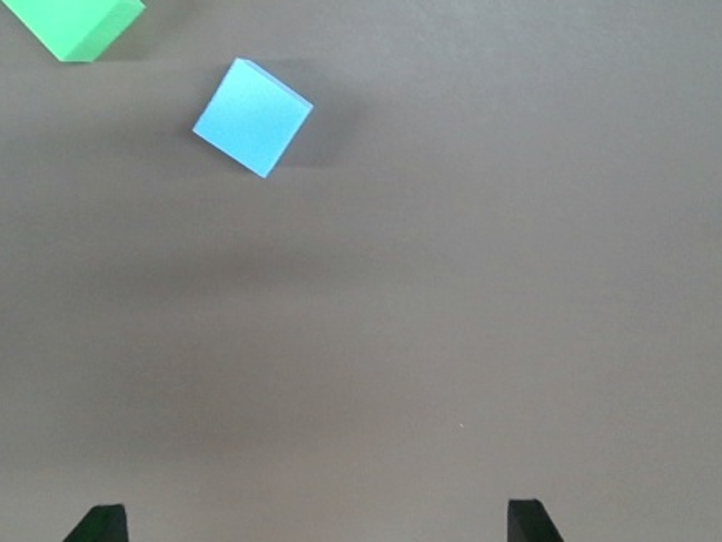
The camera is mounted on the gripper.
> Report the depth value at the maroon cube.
Not visible.
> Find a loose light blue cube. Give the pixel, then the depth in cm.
(253,117), 44.9 cm
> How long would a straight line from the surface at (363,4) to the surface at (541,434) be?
40.6 cm.
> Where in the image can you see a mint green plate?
Mint green plate not visible.
